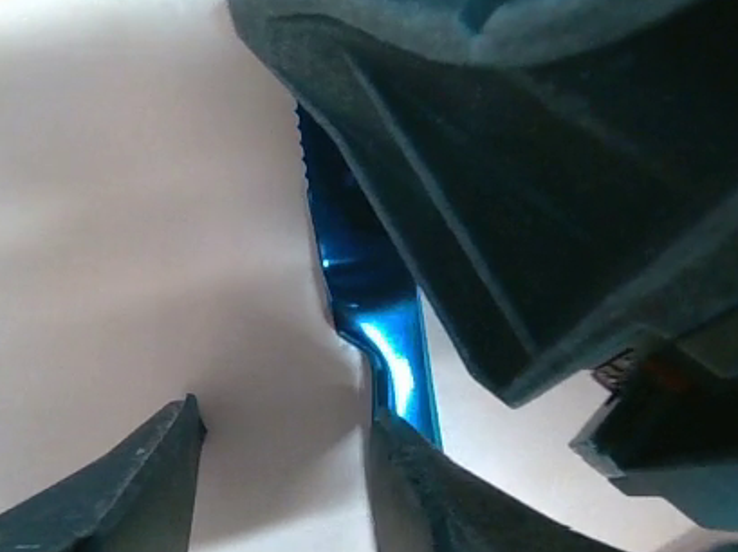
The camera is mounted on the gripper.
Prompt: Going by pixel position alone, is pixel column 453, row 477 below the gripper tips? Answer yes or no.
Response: Yes.

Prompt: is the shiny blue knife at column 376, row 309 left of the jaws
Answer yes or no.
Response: no

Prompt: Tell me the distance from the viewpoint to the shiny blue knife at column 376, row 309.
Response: 0.14 m or so.

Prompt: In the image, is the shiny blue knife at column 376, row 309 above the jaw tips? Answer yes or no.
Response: Yes.

